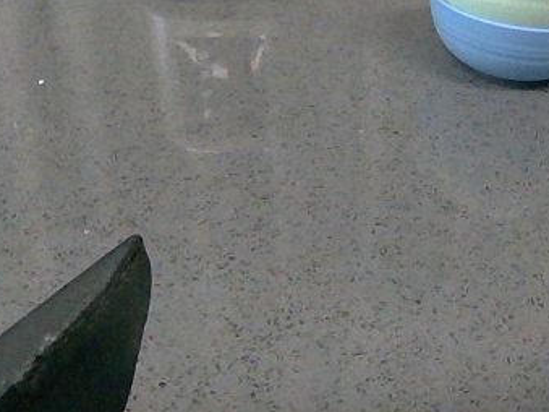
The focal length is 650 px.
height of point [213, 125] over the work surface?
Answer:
It's 0.0 cm up.
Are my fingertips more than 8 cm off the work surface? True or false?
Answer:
True.
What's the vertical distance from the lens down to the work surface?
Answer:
The camera is at 21.8 cm.
